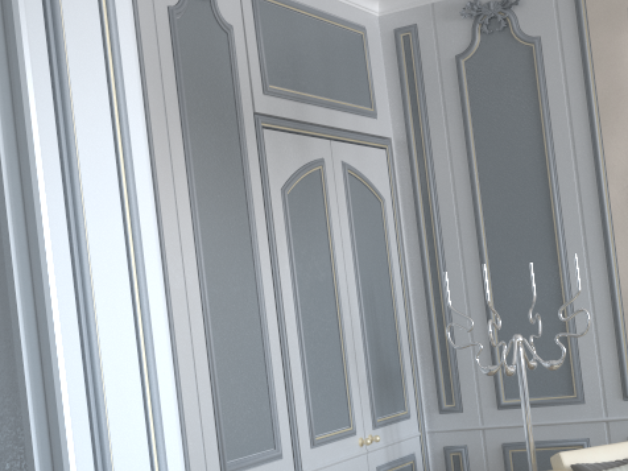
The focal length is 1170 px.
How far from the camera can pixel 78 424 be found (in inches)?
76.1

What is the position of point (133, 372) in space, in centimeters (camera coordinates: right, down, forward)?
(-32, 24, 208)

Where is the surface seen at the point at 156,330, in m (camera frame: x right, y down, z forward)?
(-0.29, 0.18, 2.15)

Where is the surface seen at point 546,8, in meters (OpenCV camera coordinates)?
(1.04, -1.01, 5.27)

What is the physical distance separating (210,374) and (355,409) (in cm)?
107

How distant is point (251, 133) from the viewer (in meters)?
4.52

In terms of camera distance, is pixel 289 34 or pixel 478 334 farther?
pixel 478 334

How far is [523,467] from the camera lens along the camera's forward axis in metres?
5.29

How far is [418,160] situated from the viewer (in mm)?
5564

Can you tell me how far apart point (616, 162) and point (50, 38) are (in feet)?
11.7

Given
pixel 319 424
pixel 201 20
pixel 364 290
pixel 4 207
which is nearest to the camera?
pixel 4 207

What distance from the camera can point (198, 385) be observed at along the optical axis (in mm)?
3987

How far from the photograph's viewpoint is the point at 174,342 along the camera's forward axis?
388cm

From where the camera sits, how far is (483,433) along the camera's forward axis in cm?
539

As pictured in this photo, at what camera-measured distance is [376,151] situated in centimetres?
547

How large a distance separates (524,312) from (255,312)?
150 centimetres

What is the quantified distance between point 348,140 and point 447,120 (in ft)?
1.80

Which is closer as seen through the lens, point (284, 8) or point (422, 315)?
point (284, 8)

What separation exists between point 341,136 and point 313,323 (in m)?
0.91

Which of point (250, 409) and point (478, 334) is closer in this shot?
point (250, 409)

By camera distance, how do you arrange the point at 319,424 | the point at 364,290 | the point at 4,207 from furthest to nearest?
the point at 364,290 > the point at 319,424 > the point at 4,207

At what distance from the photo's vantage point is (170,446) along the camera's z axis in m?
2.14

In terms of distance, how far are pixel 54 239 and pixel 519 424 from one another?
3715mm
